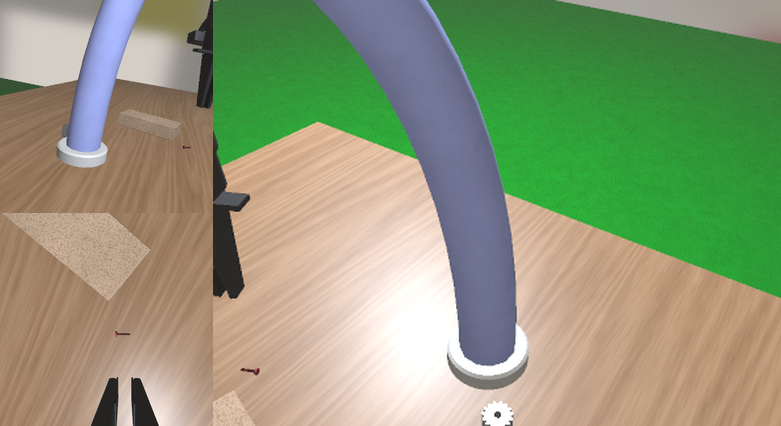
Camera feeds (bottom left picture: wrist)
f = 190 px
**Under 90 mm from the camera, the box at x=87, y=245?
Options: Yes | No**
No

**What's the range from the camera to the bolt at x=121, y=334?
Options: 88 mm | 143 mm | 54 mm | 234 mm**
234 mm

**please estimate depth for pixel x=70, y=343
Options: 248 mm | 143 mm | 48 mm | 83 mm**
248 mm

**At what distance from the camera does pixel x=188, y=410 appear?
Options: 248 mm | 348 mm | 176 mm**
248 mm

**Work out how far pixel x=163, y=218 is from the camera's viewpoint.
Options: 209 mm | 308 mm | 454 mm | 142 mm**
209 mm

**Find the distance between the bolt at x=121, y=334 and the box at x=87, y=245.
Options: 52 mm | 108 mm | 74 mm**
108 mm

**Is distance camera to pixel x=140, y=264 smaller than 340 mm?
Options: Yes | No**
Yes

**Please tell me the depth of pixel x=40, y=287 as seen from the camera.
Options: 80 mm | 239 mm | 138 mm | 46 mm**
239 mm

